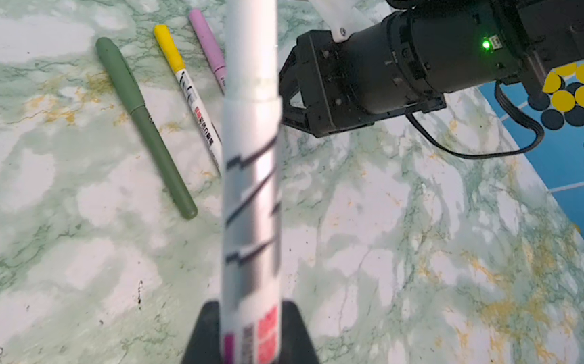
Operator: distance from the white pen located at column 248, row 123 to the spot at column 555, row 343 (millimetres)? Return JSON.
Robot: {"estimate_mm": 536}
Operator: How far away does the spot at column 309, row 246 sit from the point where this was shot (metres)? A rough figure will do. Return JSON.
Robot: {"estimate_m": 0.38}
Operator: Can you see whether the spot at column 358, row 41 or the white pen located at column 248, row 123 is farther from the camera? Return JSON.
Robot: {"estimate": "spot at column 358, row 41"}
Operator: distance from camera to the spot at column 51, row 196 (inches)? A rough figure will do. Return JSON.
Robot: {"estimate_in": 11}
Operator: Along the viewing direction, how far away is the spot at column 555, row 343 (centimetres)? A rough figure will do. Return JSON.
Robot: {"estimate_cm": 52}
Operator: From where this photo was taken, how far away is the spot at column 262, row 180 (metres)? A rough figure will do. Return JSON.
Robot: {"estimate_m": 0.08}
